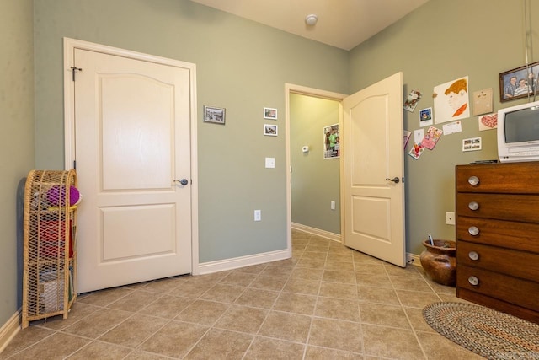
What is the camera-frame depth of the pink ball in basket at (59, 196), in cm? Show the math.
Edge pixels: (45, 195), (81, 196)
Actual size parallel to the image plane ≈ 23.4 cm
Size in the image = √((81 - 45)² + (196 - 195)²) = 36 px
Focal length ≈ 240 px
Depth = focal length × actual size / size in the image = 240 × 23.4 / 36 = 156.0 cm
